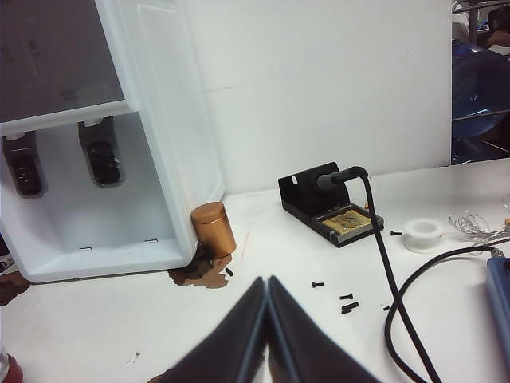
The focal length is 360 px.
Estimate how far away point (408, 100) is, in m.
0.614
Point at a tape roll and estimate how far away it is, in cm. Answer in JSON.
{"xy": [424, 233], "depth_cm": 44.4}
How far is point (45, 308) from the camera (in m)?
0.454
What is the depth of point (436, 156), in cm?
65.0
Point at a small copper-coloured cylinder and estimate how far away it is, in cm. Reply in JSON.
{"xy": [209, 219], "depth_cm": 47.6}
